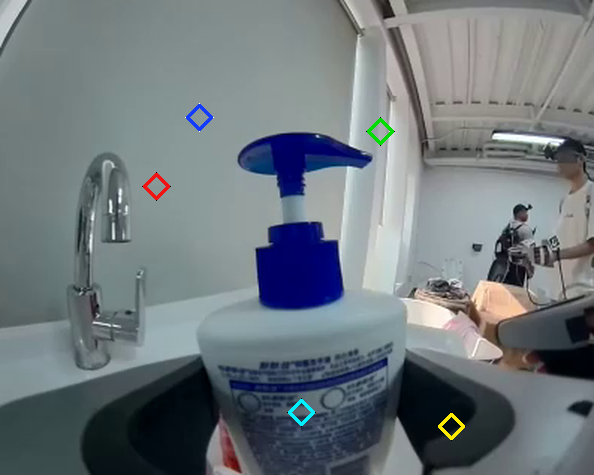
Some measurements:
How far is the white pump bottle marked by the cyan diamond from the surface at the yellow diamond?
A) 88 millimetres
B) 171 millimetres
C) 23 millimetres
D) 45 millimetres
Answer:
D
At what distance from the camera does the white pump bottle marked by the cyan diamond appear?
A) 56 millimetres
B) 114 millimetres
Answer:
A
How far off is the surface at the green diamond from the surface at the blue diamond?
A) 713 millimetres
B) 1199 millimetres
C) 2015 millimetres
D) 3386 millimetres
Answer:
B
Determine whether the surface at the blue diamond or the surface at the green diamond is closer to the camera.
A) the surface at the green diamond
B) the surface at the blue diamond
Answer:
B
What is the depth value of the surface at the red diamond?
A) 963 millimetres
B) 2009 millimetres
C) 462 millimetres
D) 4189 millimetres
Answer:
C
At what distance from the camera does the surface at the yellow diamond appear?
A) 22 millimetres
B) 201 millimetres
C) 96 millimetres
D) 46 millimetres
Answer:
D
